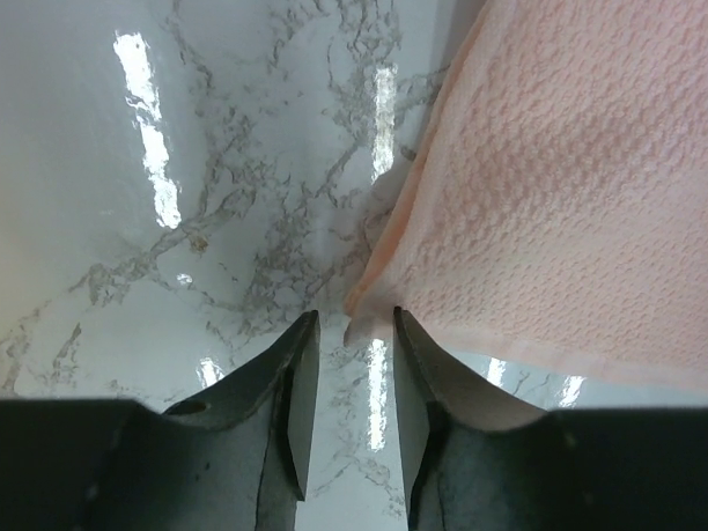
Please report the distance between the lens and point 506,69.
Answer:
About 12.1 centimetres.
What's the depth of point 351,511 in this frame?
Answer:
About 22.1 centimetres.
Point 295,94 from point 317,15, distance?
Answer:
About 1.9 centimetres.
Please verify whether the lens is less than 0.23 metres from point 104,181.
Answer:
Yes.
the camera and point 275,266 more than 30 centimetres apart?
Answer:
No.
